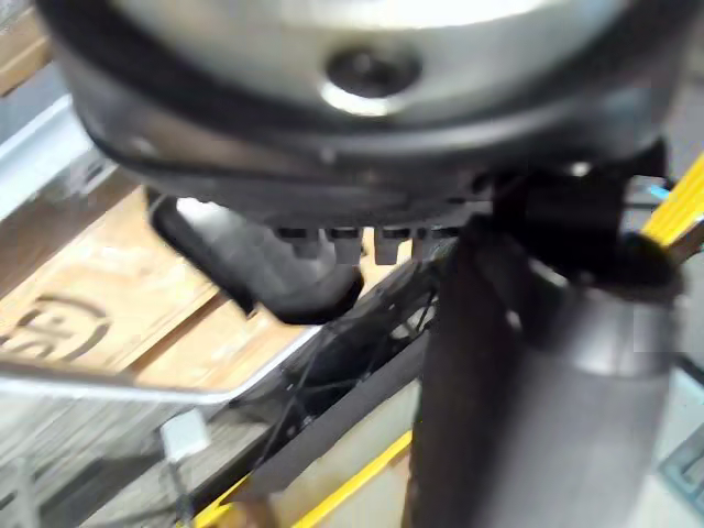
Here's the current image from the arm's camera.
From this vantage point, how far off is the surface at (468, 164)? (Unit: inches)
1.9 inches

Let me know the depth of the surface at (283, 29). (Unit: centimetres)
3.8 centimetres

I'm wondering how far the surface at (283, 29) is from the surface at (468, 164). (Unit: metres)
0.029 metres

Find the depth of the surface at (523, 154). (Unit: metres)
0.047 metres

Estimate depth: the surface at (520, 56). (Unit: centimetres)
3.9 centimetres

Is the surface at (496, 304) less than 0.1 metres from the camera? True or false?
true

